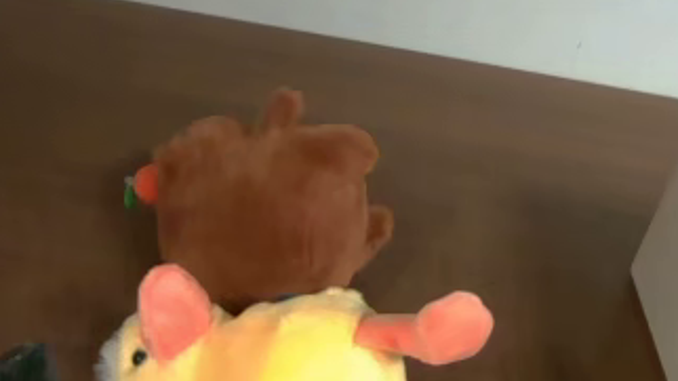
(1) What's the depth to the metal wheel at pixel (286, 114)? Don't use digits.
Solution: Not visible
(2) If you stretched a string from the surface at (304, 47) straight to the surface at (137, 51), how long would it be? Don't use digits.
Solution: Fourteen centimetres
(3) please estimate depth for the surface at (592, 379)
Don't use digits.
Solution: Thirty-two centimetres
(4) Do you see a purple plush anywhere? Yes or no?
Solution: No
